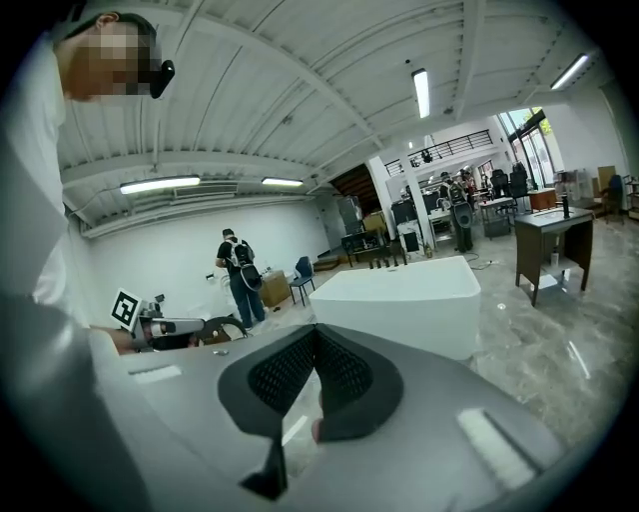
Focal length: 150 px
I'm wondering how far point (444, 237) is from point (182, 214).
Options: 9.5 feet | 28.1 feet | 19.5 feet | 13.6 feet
19.5 feet
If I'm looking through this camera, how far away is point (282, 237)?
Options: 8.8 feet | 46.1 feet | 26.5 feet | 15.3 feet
15.3 feet
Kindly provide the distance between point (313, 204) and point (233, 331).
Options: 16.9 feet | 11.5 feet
16.9 feet
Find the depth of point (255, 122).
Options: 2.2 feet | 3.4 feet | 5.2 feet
5.2 feet
